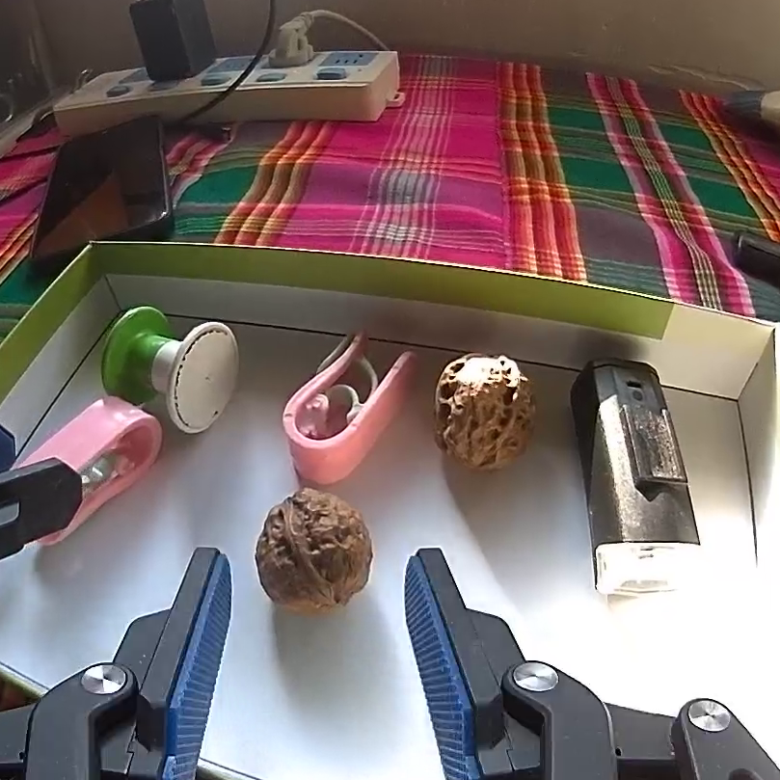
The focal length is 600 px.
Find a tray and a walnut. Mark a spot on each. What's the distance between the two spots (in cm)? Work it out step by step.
Tray: at (761, 386), depth: about 14.6 cm
Walnut: at (312, 553), depth: about 13.1 cm
Offset in the image plane: about 14.5 cm
Depth offset = 14.6 - 13.1 = 1.5 cm
Distance = sqrt(offset in the image plane^2 + depth offset^2) = sqrt(14.5^2 + 1.5^2) = 14.6 cm
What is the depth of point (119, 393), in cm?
17.9
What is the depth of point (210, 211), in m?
0.27
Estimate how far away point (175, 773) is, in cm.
6.9
